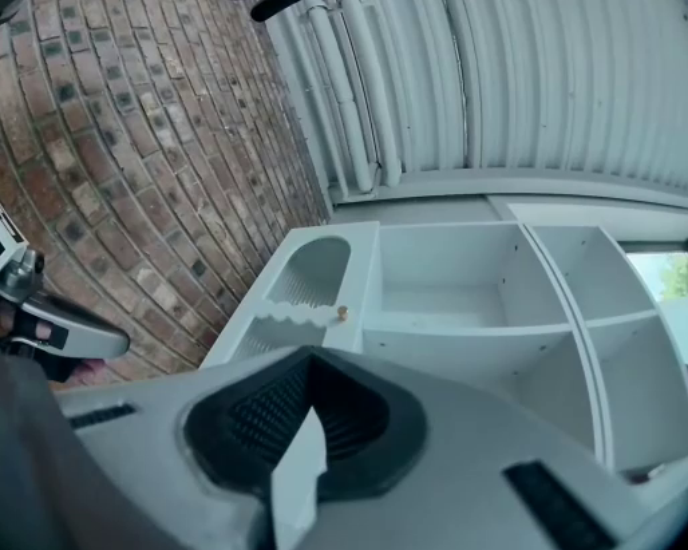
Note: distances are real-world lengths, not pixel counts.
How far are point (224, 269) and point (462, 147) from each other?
155.7 centimetres

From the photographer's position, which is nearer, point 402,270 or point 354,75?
point 402,270

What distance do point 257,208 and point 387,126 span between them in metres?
0.722

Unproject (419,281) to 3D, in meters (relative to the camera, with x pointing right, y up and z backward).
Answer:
(0.259, -0.026, -0.682)

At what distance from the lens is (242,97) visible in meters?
0.504

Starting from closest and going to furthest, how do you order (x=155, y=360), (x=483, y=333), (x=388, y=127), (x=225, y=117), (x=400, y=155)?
(x=483, y=333)
(x=155, y=360)
(x=225, y=117)
(x=388, y=127)
(x=400, y=155)

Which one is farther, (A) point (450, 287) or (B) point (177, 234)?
(A) point (450, 287)

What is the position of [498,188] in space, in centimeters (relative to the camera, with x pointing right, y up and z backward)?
(100.6, 52.3, -107.2)

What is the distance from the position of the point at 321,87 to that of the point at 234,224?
831mm

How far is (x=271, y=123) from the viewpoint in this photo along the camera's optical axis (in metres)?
0.671

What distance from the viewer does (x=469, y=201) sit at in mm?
1168

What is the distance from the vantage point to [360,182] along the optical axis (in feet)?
3.444

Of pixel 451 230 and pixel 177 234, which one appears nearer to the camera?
pixel 177 234

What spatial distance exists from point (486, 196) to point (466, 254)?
940 mm

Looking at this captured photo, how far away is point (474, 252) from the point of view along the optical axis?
0.548 metres

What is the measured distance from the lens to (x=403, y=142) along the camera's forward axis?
117.7cm

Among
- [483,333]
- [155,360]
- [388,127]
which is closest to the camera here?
[483,333]

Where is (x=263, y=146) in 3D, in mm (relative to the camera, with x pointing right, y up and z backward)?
(-307, 493, -646)

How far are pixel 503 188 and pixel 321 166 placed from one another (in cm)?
118.7

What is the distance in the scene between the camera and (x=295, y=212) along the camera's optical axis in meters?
0.899

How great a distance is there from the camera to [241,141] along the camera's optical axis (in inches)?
21.32

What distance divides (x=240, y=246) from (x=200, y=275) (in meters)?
0.170

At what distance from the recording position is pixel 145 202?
0.300 metres
